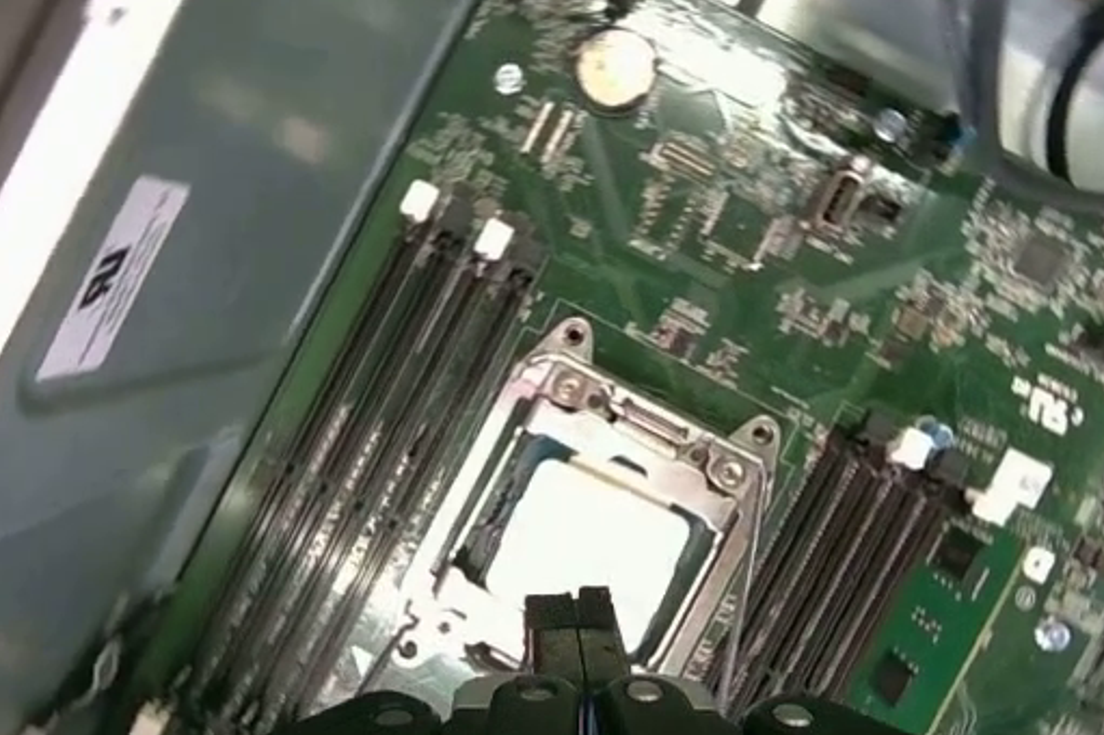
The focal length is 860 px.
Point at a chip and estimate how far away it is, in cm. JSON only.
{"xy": [895, 673], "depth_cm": 20.7}
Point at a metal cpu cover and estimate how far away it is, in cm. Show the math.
Pixel: (606, 489)
Endpoints: (469, 455), (726, 589)
Size in pixels = √((726 − 469)² + (589 − 455)²) = 290 px
Physical size ≈ 7.5 cm
Depth = focal length × physical size ÷ size in pixels = 860 × 7.5 ÷ 290 = 22.2 cm
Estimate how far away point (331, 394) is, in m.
0.223
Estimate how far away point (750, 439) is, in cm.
22.4
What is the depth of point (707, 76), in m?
0.226
